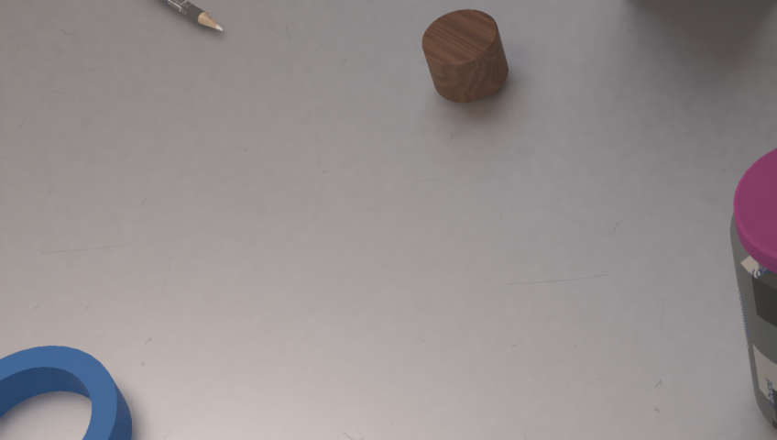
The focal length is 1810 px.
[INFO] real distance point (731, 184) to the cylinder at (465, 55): 7.0 inches.
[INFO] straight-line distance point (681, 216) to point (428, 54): 7.4 inches.
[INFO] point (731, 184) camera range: 39.7 inches.
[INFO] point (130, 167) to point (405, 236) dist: 7.8 inches.
